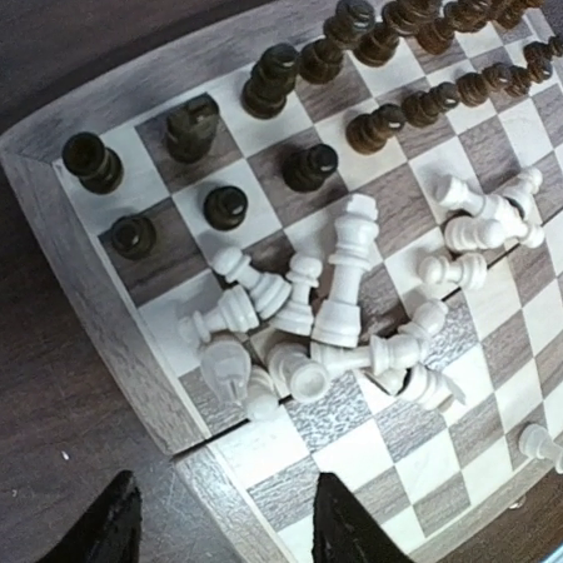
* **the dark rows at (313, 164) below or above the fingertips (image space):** Above
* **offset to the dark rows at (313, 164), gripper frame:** Right: 1.0 inches / up: 2.6 inches / forward: 2.7 inches
